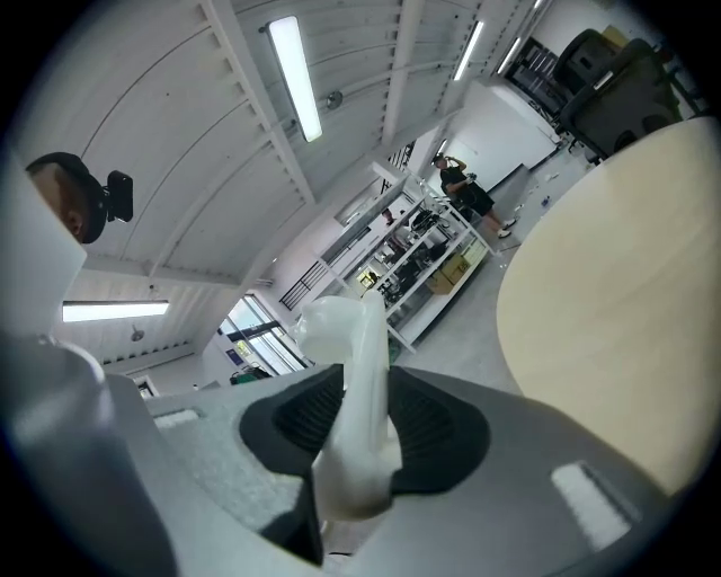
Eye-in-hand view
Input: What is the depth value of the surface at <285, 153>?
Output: The camera is 1.424 metres from the surface at <285, 153>.
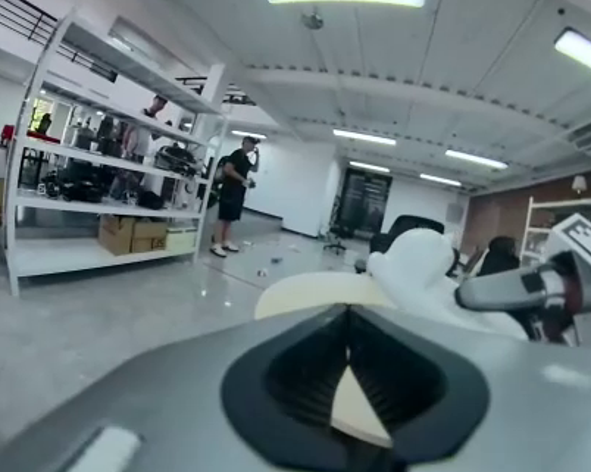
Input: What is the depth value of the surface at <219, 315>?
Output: The camera is 1.813 metres from the surface at <219, 315>.
